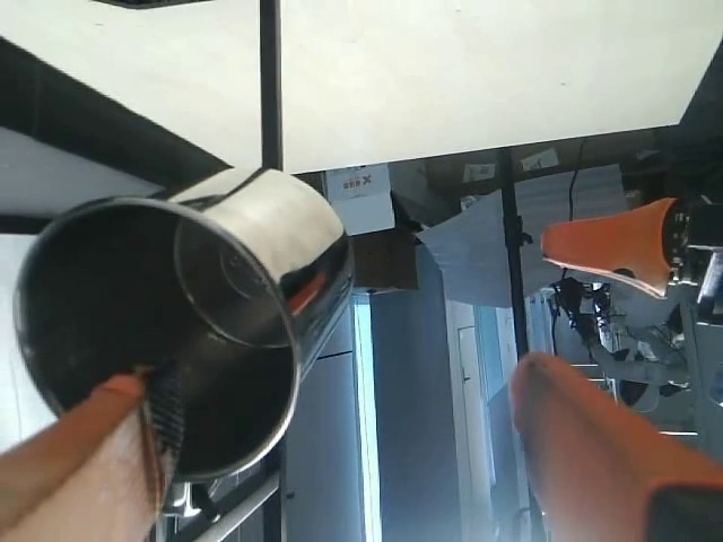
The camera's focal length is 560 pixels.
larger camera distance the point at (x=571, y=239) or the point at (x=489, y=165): point at (x=489, y=165)
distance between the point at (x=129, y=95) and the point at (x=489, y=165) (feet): 4.5
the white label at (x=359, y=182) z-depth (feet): 5.5
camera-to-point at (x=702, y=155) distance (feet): 2.6
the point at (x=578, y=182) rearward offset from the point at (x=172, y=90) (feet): 3.3
